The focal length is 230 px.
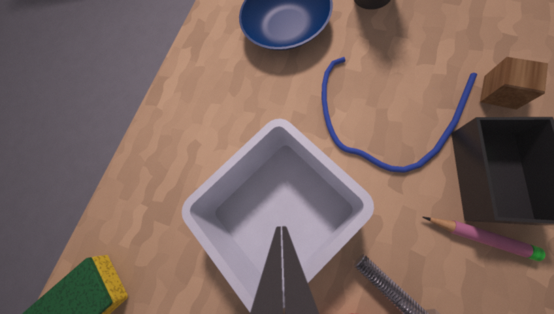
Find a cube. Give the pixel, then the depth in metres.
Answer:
(514, 83), 0.214 metres

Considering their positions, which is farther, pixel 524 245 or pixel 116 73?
pixel 116 73

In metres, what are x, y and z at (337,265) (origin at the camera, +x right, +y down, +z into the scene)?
(0.061, 0.108, 0.226)

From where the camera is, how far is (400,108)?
0.853 ft

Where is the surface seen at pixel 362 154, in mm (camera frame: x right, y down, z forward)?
(94, -2, 246)

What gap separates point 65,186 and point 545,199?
1.811 m

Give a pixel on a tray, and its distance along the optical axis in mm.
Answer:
[510, 169], 222 mm

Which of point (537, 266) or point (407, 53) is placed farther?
point (407, 53)

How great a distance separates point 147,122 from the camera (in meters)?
0.311

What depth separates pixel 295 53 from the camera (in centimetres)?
30.4

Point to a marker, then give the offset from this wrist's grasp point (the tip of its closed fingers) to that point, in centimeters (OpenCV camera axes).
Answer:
[490,239], offset (18.8, 2.5, 4.9)

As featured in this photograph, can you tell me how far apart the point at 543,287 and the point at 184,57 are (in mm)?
472

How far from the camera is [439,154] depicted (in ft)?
0.785

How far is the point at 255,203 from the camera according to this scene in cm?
25.3

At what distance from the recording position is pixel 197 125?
297 mm

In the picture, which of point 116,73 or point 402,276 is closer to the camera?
point 402,276

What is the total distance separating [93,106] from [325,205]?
1728 millimetres

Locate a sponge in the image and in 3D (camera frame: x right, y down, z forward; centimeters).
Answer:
(83,290), at (-19.9, 13.8, 23.2)

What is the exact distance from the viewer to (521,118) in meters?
0.200

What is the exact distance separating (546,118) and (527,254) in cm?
11.9

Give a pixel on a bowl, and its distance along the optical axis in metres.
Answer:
[283, 21], 0.317 metres

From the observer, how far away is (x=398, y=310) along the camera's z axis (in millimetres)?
207

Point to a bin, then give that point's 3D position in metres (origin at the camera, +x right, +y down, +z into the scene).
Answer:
(272, 200), at (-0.005, 0.048, 0.251)
